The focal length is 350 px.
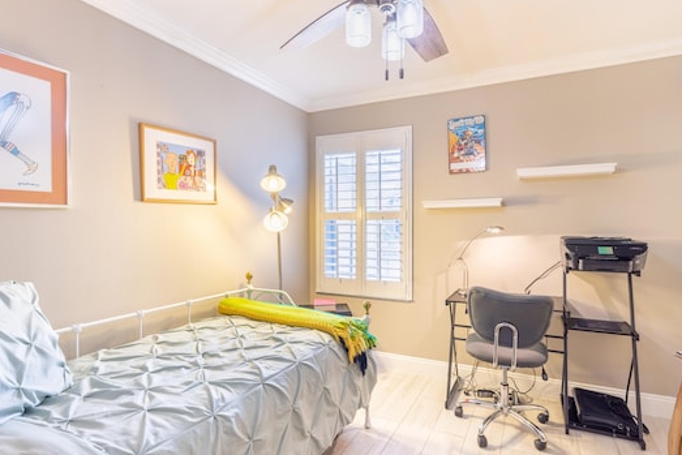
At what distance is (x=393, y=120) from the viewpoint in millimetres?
3146

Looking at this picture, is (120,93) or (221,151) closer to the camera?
(120,93)

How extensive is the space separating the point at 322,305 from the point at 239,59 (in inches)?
77.1

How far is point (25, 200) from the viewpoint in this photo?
1631 millimetres

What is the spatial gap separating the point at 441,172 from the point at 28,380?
2749 millimetres

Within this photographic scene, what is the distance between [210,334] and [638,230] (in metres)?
2.86

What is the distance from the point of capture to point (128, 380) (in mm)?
1394

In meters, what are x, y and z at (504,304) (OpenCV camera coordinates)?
(0.96, 0.45, 2.00)

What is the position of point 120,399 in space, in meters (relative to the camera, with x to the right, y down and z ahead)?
(-0.75, 0.59, 1.24)

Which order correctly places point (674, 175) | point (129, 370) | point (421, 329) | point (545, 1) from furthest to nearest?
point (421, 329) → point (674, 175) → point (545, 1) → point (129, 370)

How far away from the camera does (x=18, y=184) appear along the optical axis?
1612 mm

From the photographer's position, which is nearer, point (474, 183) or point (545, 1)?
point (545, 1)

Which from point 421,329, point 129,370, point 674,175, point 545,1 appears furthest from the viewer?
point 421,329

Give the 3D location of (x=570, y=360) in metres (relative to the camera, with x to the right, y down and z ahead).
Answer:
(1.71, 0.99, 2.49)

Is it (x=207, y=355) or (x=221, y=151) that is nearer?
(x=207, y=355)

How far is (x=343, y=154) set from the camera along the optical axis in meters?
3.35

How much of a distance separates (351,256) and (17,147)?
2341 mm

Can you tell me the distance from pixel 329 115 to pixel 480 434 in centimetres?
289

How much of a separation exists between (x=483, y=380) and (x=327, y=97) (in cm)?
286

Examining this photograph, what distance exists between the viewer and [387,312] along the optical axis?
3.16m

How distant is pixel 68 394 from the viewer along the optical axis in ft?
4.21

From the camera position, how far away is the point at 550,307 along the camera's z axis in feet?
6.35

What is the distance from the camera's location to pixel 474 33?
2177mm
